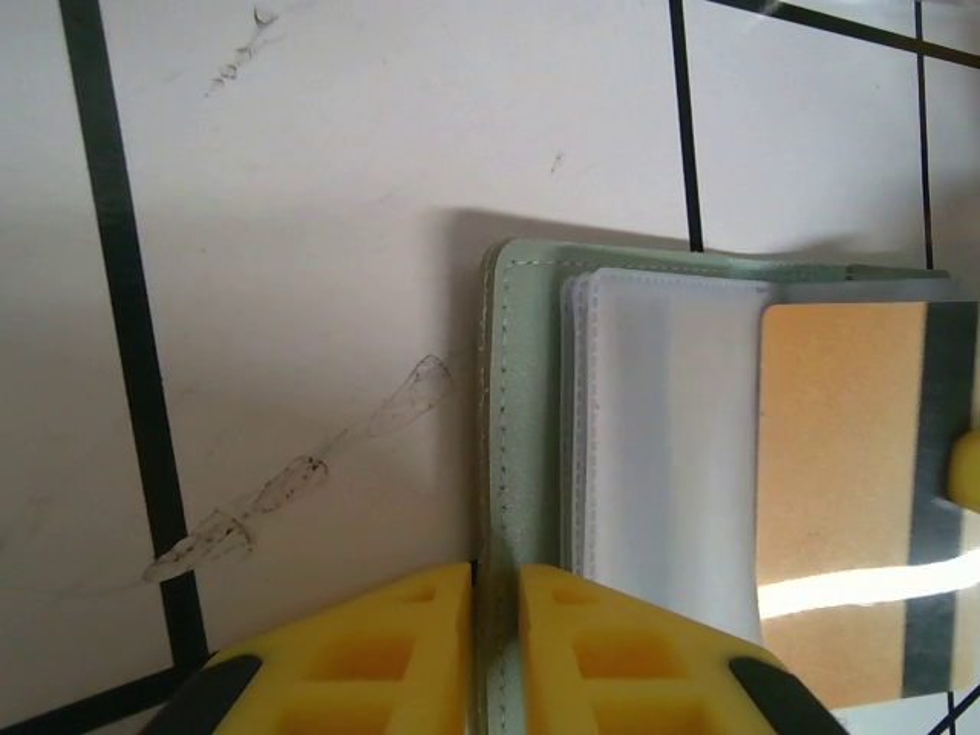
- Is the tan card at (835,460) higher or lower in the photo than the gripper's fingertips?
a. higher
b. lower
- a
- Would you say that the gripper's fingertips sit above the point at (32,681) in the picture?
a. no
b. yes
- b
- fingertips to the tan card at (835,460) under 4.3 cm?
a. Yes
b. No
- b
